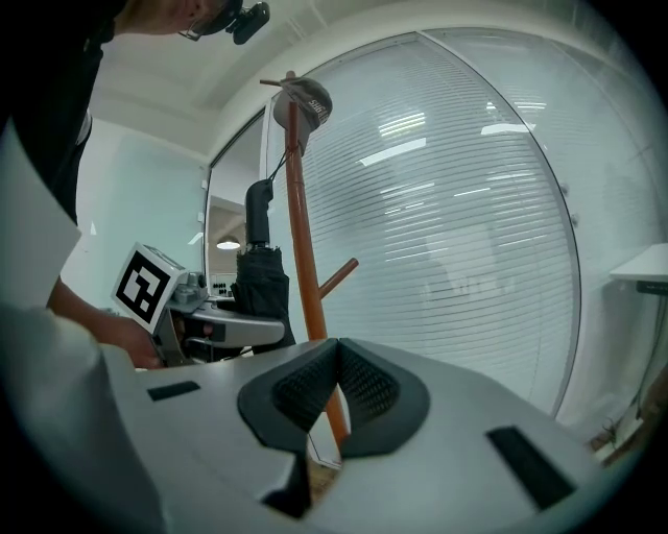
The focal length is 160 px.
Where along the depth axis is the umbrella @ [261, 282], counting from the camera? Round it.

Depth: 17 centimeters.

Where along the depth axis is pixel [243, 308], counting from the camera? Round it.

Depth: 16 centimeters.

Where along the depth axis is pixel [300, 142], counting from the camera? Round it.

Depth: 26 centimeters.

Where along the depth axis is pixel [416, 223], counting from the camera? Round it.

Depth: 41 centimeters.

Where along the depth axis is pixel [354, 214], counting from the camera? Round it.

Depth: 50 centimeters.

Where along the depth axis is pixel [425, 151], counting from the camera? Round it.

Depth: 39 centimeters.

